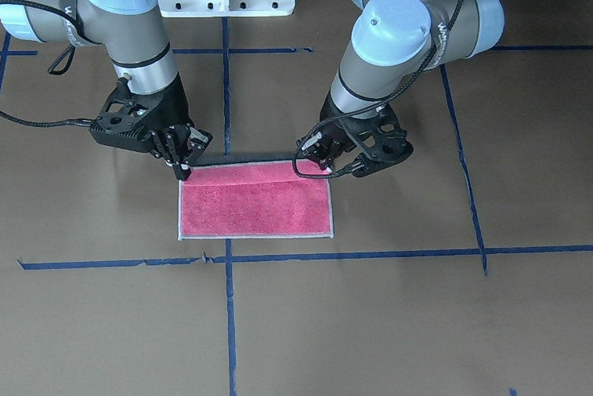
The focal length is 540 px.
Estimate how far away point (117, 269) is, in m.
0.817
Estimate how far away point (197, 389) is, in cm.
75.6
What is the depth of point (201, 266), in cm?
82.5
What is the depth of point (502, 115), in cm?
96.7
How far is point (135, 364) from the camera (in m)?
0.769
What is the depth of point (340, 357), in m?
0.780
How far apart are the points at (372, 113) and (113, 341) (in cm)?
48.1
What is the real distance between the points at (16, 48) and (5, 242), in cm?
36.9
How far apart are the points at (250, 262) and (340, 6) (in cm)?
54.6
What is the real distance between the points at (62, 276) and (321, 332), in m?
0.396
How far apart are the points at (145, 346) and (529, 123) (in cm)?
75.3
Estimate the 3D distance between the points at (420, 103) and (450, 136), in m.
0.081
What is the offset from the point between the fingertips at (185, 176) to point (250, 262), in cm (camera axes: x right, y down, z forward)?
10.1, 13.3, -0.2
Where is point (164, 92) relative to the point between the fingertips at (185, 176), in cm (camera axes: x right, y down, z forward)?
-0.2, -10.0, -15.8
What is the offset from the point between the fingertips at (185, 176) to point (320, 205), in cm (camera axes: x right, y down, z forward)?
21.2, 4.7, 3.7
